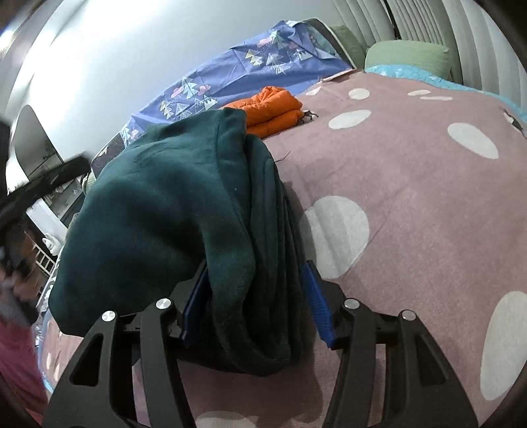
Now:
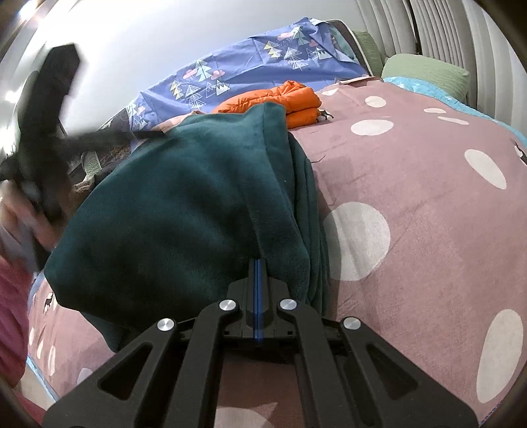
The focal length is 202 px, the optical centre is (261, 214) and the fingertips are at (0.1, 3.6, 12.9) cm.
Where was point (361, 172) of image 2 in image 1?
[337, 165]
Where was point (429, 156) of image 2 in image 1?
[408, 138]
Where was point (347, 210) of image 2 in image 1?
[324, 205]
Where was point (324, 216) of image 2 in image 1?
[301, 215]
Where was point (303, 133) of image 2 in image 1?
[284, 136]
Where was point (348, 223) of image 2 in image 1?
[324, 218]
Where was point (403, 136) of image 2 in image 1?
[381, 122]
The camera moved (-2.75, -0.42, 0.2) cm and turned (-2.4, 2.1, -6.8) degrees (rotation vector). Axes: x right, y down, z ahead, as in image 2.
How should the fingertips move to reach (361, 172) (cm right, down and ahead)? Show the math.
Same point in image 1: (337, 165)
Lens distortion: too large to triangulate
Depth ~ 18.6 cm
Right of the camera ~ 10.2 cm
Down from the camera ~ -4.3 cm
From the fingertips = (right, down, depth) - fingertips = (10.2, -4.3, 18.6) - (0.1, 3.6, 12.9) = (10.1, -7.9, 5.7) cm
Is that point where the fingertips would close? no
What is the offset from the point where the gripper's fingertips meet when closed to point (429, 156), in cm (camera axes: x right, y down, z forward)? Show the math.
Same point in image 1: (408, 138)
Lens distortion: too large to triangulate
Depth ~ 15.7 cm
Right of the camera ~ 18.3 cm
Down from the camera ~ -6.3 cm
From the fingertips = (right, down, depth) - fingertips = (18.3, -6.3, 15.7) - (0.1, 3.6, 12.9) = (18.2, -9.9, 2.8) cm
Is that point where the fingertips would close? no
